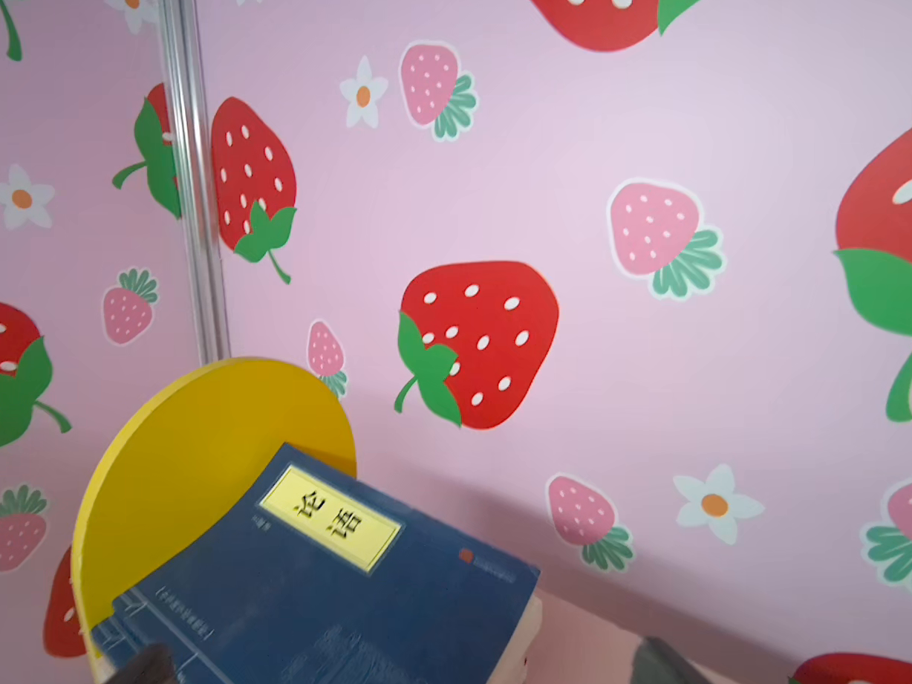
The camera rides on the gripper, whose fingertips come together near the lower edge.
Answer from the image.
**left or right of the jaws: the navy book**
left

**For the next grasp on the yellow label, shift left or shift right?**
left

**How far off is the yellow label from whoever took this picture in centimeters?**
29.9

